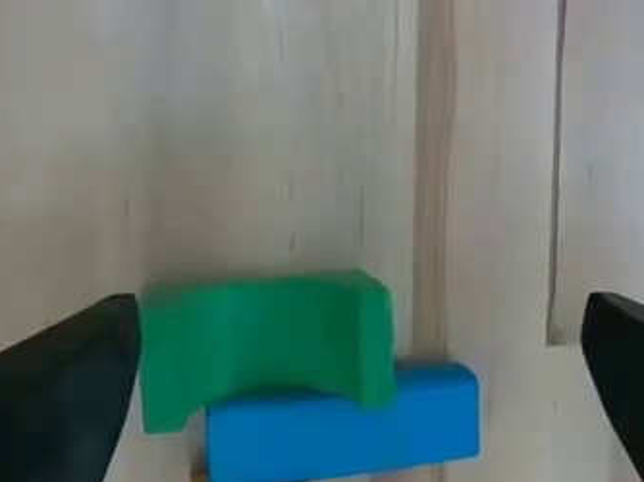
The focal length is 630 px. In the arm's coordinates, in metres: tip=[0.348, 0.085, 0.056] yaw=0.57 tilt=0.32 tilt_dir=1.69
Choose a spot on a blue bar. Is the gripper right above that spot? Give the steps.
Blue bar: at (344, 417)
Spot straight below the gripper: (328, 275)
Error right in the image ≈ 0.004 m
Error up in the image ≈ -0.038 m
Image right, in the arm's axes = (cos(yaw), sin(yaw)) = (cos(0.57), sin(0.57)) = (0.842, 0.540)
Image up, in the arm's axes = (-sin(yaw), cos(yaw)) = (-0.540, 0.842)
Move = error right × image right + error up × image up = 0.004 × (0.842, 0.540) + (-0.038) × (-0.540, 0.842) = (0.024, -0.030) m
Target = tip + move = (0.348, 0.085) + (0.024, -0.030) = (0.372, 0.055) m
Length of the move = √(0.024² + (-0.030)²) = 0.038 m
Lined up (within 0.02 m)? 0.038 ≥ 0.02, so no
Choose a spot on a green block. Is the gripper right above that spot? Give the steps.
Green block: at (265, 349)
Spot straight below the gripper: (328, 275)
Error right in the image ≈ -0.016 m
Error up in the image ≈ -0.021 m
Image right, in the arm's axes = (cos(yaw), sin(yaw)) = (cos(0.57), sin(0.57)) = (0.842, 0.540)
Image up, in the arm's axes = (-sin(yaw), cos(yaw)) = (-0.540, 0.842)
Move = error right × image right + error up × image up = -0.016 × (0.842, 0.540) + (-0.021) × (-0.540, 0.842) = (-0.002, -0.026) m
Target = tip + move = (0.348, 0.085) + (-0.002, -0.026) = (0.346, 0.059) m
Length of the move = √((-0.002)² + (-0.026)²) = 0.026 m
Lined up (within 0.02 m)? 0.026 ≥ 0.02, so no
